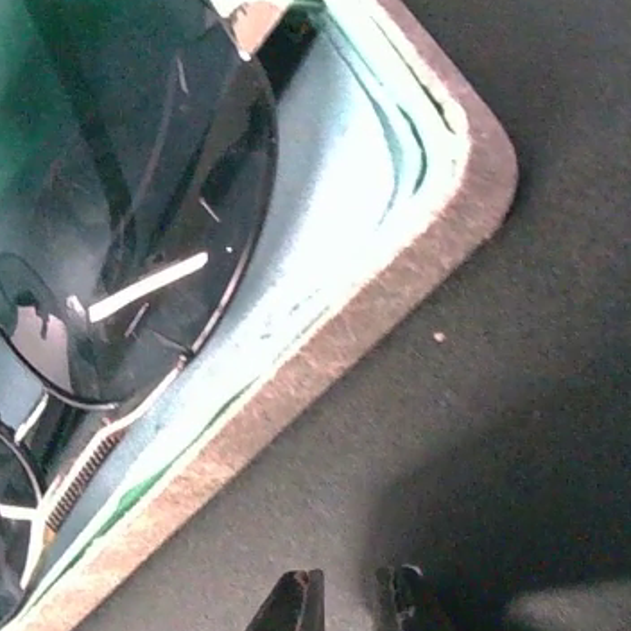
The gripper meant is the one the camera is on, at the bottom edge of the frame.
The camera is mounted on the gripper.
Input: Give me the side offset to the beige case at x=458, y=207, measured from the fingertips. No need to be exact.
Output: Right 1 cm
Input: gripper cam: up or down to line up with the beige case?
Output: Up
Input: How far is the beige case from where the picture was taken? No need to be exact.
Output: 8 cm
